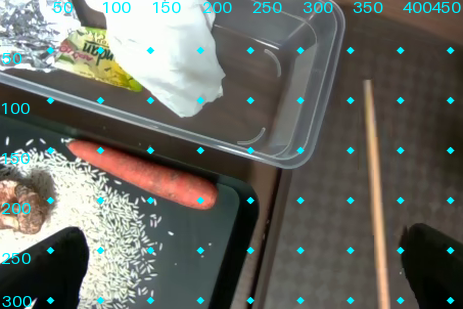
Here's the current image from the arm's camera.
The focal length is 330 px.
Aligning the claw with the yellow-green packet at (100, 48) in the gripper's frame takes 131 mm left and 3 mm up.
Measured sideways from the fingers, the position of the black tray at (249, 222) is 4 mm right.
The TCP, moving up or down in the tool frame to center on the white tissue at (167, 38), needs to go 13 mm up.
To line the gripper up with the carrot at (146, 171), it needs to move 84 mm left.
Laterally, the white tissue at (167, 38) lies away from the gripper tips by 69 mm left.
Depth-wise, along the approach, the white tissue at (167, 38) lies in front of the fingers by 223 mm.
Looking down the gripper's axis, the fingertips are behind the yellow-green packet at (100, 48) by 228 mm.
